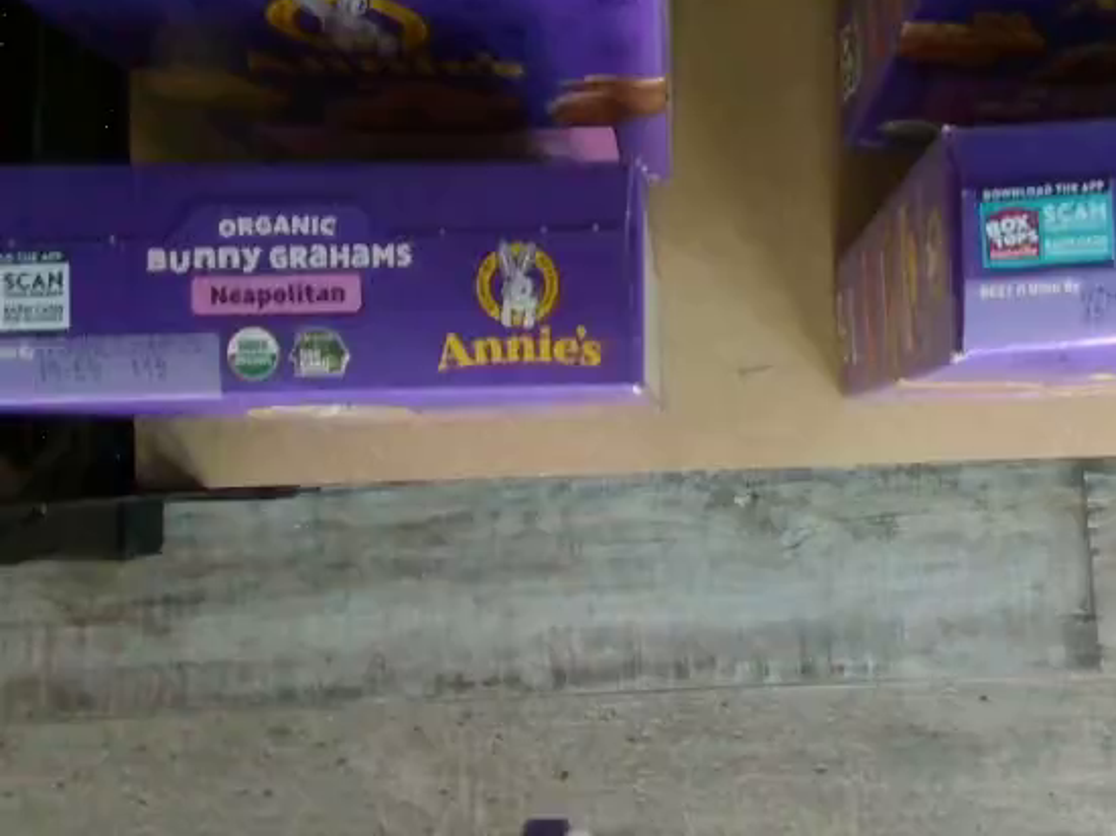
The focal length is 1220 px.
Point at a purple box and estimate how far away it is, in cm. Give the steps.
Location: (169, 289)
Edge pixels: (325, 167), (327, 406)
Span in the image = sqrt((327 - 325)^2 + (406 - 167)^2) = 239 px
True span ≈ 4.5 cm
Distance = focal length * true span / span in the image = 1220 * 4.5 / 239 = 23.0 cm
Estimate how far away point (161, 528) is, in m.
0.50
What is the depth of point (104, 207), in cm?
23.3
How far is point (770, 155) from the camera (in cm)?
43.6
